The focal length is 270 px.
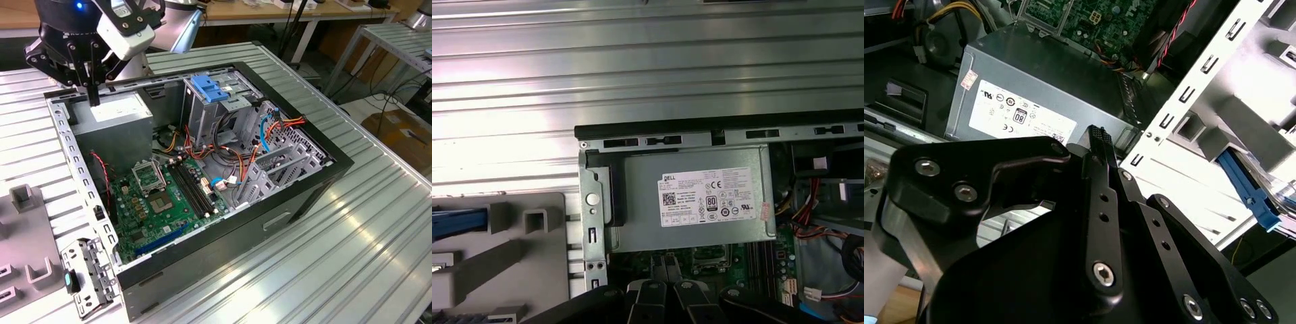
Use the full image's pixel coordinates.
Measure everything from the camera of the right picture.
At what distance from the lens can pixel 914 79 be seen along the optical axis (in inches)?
11.80

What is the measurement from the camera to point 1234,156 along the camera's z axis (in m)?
0.334

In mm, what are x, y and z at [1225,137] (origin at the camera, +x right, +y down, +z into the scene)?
(192, -31, 348)

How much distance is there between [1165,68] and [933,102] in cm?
23.4

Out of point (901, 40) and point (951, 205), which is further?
point (901, 40)

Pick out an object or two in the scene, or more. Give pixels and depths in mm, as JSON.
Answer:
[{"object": "power supply", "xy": [1066, 92], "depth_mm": 197}, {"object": "white paper label", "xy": [1015, 112], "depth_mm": 207}]

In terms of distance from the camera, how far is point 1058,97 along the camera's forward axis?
7.85 inches

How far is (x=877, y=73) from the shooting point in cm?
27.8

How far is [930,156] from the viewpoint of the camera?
0.256 feet

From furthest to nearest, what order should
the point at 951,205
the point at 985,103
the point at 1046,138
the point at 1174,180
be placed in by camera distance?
the point at 1174,180
the point at 985,103
the point at 1046,138
the point at 951,205

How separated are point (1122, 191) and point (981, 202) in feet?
0.198

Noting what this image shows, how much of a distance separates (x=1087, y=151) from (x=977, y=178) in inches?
2.56

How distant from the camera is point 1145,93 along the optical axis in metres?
0.276

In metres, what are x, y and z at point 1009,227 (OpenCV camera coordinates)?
(-0.132, 0.125, 0.500)

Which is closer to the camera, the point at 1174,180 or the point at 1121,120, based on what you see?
the point at 1121,120

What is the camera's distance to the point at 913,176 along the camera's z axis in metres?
0.069

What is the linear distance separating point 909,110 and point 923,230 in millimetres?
183

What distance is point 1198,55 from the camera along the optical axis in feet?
0.548
